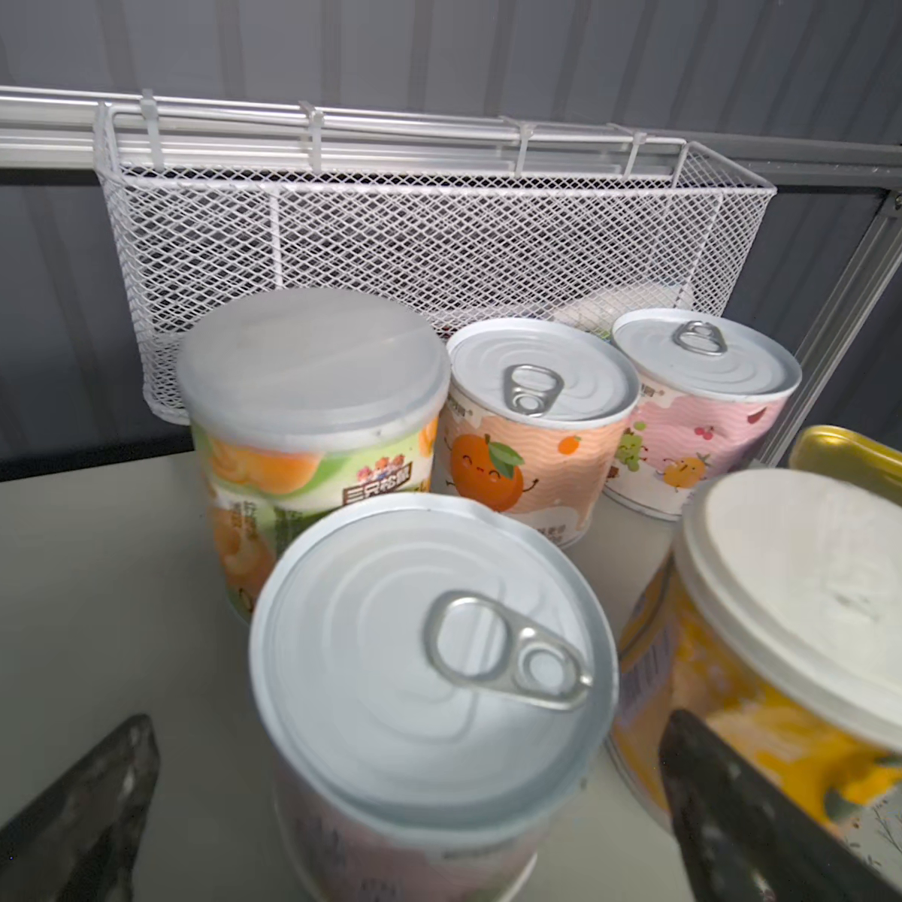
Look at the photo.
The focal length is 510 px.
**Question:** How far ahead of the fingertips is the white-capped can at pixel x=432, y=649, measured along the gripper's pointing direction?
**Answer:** 13 mm.

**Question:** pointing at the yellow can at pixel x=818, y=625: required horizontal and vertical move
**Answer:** 80 mm to the right, then 16 mm up.

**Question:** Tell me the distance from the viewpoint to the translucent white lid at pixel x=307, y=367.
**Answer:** 132 mm.

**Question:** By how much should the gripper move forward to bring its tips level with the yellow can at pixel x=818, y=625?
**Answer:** 10 mm.

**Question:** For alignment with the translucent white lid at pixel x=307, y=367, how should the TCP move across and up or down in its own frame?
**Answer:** 24 mm to the left, then 46 mm up.

